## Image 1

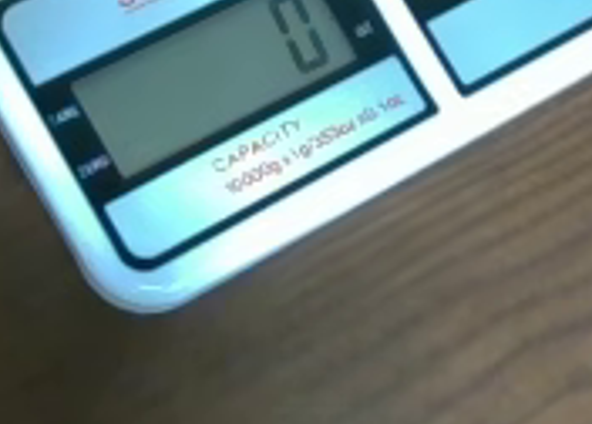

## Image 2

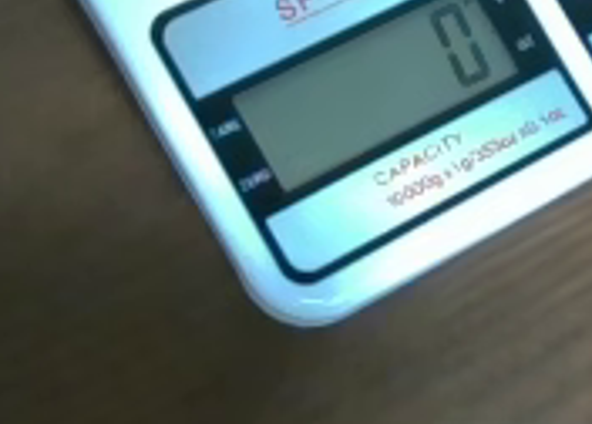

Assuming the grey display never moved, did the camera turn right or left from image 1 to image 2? left
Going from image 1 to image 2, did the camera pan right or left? left
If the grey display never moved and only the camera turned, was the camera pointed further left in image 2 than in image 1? yes
